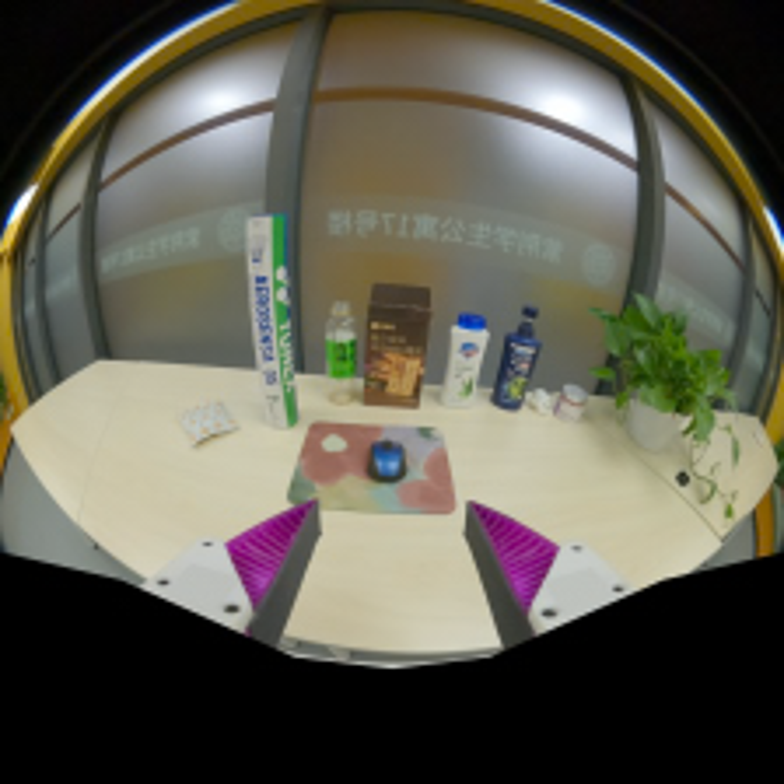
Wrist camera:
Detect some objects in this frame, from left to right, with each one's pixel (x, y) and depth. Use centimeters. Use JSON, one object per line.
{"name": "white tissue packet", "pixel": [208, 421], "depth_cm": 52.0}
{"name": "floral mouse pad", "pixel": [330, 467], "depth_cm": 48.7}
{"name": "white bottle", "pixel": [341, 334], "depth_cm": 57.0}
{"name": "blue computer mouse", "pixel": [386, 460], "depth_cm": 46.0}
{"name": "brown box", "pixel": [397, 316], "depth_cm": 54.5}
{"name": "white bottle", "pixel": [467, 344], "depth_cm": 58.5}
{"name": "dark blue pump bottle", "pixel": [519, 355], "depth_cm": 59.5}
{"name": "crumpled white tissue", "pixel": [540, 400], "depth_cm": 66.3}
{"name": "small white jar", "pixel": [572, 400], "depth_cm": 61.0}

